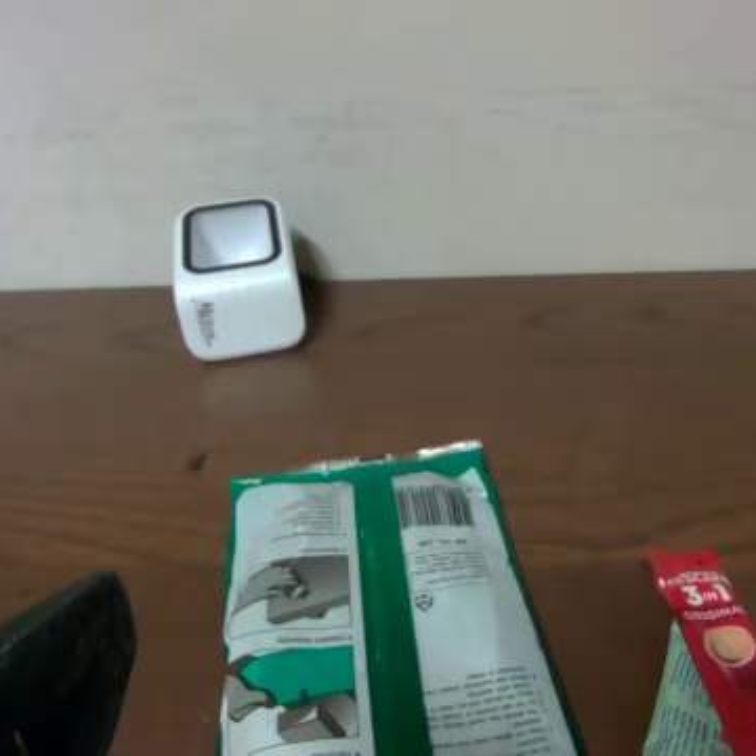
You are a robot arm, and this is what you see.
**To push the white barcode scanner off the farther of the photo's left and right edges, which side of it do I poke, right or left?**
left

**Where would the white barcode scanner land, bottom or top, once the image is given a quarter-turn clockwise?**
top

